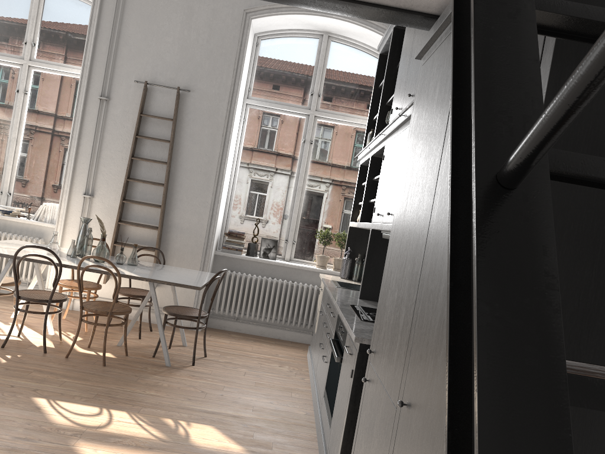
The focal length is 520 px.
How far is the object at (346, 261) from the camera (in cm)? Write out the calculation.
Endpoints: (348, 246), (345, 279)
Actual span ≈ 36.3 cm
Span in pixels = √((348 − 345)² + (279 − 246)²) = 33 px
Depth = focal length × actual span / span in pixels = 520 × 36.3 / 33 = 572.0 cm
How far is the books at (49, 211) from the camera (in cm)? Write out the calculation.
Endpoints: (50, 202), (49, 223)
Actual span ≈ 25.7 cm
Span in pixels = √((50 − 49)² + (223 − 202)²) = 21 px
Depth = focal length × actual span / span in pixels = 520 × 25.7 / 21 = 636.4 cm
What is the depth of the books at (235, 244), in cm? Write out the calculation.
Endpoints: (224, 241), (244, 245)
Actual span ≈ 25.4 cm
Span in pixels = √((244 − 224)² + (245 − 241)²) = 20 px
Depth = focal length × actual span / span in pixels = 520 × 25.4 / 20 = 660.4 cm
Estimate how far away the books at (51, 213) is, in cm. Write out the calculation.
Endpoints: (52, 202), (50, 223)
Actual span ≈ 25.9 cm
Span in pixels = √((52 − 50)² + (223 − 202)²) = 21 px
Depth = focal length × actual span / span in pixels = 520 × 25.9 / 21 = 641.3 cm
